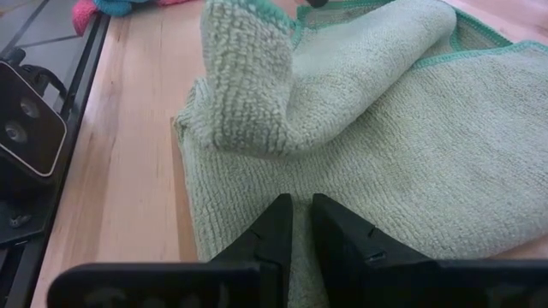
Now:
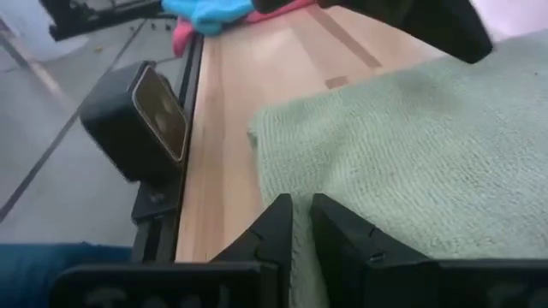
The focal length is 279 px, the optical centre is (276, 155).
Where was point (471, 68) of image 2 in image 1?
hidden
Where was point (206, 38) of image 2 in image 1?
[113, 18]
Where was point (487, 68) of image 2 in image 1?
hidden
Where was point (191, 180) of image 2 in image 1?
[67, 196]
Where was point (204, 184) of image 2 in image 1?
[82, 200]
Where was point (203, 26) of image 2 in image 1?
[107, 5]
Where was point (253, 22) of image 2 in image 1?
[168, 5]
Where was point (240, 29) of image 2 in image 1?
[153, 10]
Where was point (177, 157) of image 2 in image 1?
[45, 171]
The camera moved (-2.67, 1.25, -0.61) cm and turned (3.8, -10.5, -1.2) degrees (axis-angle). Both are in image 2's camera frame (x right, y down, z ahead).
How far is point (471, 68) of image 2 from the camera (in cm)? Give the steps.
Match in image 1: hidden, so can't triangulate
Estimated depth ~ 16.2 cm
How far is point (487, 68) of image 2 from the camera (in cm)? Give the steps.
Match in image 1: hidden, so can't triangulate
Estimated depth ~ 16.0 cm
